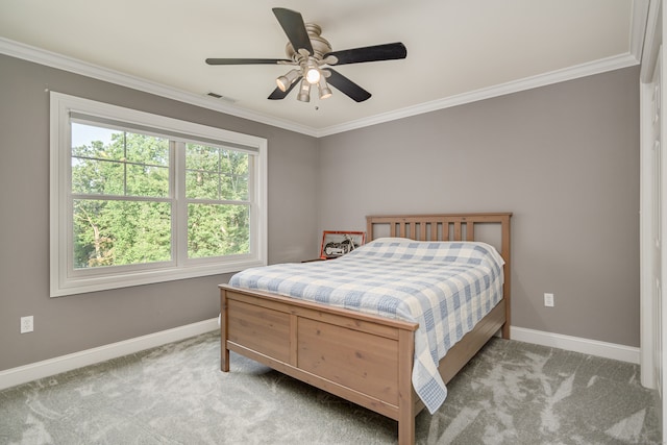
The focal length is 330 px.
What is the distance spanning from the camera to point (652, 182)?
2123 mm

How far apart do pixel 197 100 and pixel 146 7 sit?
4.64ft

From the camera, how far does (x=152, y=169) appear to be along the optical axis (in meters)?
3.14

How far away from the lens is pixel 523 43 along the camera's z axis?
2396 mm

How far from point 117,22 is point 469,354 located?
10.4ft

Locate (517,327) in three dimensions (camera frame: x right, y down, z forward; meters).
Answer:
(1.72, 0.98, 3.13)

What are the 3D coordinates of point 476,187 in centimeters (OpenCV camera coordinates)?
(144, -36, 337)

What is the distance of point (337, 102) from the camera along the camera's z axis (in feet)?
11.7

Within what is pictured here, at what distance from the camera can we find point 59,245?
100 inches

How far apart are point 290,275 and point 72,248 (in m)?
1.79

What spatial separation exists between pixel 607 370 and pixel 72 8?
14.1 feet

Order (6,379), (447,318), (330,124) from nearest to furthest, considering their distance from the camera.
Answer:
1. (447,318)
2. (6,379)
3. (330,124)

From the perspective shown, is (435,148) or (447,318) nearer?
(447,318)

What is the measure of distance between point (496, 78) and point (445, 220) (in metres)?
1.40

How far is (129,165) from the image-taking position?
9.81 ft

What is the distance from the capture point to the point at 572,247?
9.36 ft

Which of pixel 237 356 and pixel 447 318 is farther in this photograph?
pixel 237 356

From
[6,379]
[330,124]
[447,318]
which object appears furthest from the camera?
[330,124]

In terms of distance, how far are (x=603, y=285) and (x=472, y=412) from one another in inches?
66.5

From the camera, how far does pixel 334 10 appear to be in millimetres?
2006

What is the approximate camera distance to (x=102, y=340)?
9.08 feet

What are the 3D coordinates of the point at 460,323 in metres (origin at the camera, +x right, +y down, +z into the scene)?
(0.78, 0.62, 2.05)

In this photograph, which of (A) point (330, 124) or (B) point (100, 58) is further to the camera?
(A) point (330, 124)
